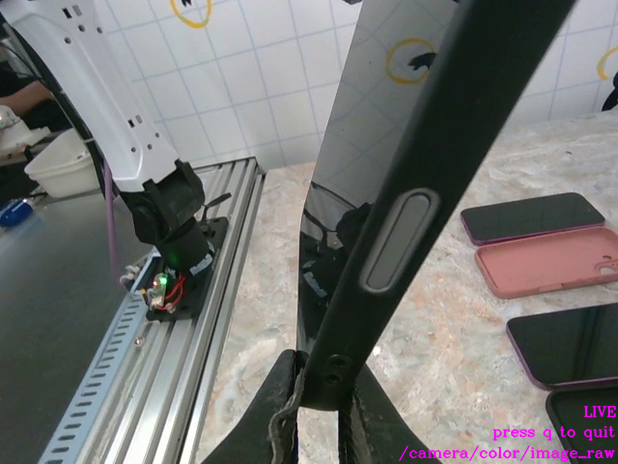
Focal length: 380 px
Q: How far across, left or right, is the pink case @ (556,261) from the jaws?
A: Right by 25.3 centimetres.
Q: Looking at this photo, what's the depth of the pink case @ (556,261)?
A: Roughly 39.8 centimetres.
